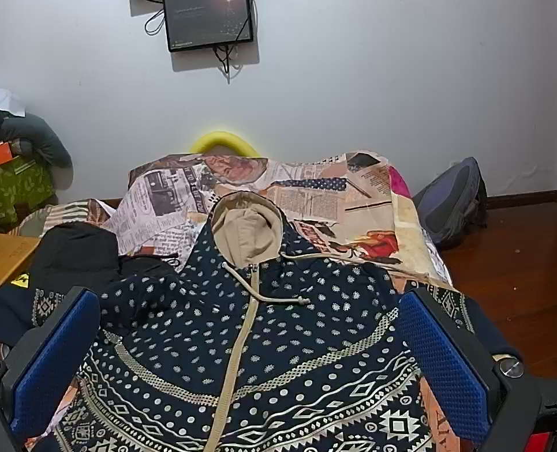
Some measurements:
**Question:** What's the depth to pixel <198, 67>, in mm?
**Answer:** Its depth is about 1522 mm.

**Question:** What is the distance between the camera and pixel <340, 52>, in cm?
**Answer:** The depth is 150.0 cm.

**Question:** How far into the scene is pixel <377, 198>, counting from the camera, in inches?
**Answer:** The camera is 36.5 in from pixel <377, 198>.

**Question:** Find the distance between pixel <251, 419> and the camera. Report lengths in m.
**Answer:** Around 0.312 m.

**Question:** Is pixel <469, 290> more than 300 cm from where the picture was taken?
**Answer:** no

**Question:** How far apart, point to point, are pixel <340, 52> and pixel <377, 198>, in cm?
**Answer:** Estimated: 92.5 cm.

